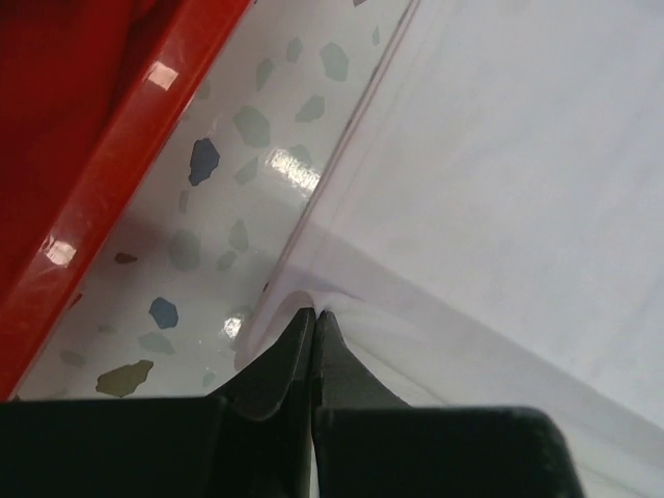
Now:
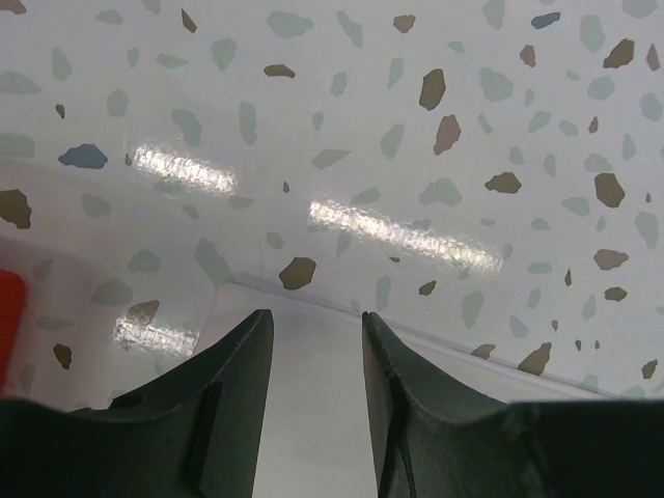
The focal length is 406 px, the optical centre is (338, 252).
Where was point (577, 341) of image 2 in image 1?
out of view
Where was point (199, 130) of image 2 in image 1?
out of view
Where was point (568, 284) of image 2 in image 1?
out of view
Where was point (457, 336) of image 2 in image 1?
[602, 122]
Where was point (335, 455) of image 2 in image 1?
[486, 191]
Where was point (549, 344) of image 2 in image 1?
[657, 162]
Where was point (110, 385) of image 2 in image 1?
[329, 34]
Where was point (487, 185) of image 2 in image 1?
out of view
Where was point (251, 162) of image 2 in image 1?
out of view
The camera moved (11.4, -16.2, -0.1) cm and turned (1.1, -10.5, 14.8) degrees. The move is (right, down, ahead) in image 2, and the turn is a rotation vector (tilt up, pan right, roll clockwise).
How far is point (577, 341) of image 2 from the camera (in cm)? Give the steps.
In image 1: out of view, so can't triangulate
Estimated depth ≈ 22.4 cm
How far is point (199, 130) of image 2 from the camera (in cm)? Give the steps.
In image 1: out of view, so can't triangulate
Estimated depth ≈ 18.5 cm
